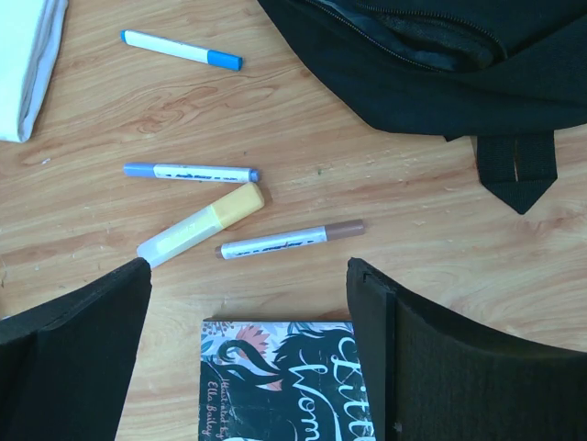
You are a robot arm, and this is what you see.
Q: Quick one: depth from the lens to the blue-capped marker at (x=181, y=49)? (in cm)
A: around 35.2 centimeters
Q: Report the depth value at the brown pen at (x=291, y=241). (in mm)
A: around 320 millimeters
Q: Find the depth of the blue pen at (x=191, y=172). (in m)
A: around 0.334 meters
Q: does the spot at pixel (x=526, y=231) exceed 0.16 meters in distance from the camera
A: yes
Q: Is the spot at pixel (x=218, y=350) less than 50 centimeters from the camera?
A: yes
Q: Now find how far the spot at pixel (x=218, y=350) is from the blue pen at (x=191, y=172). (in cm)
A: around 14.9 centimeters
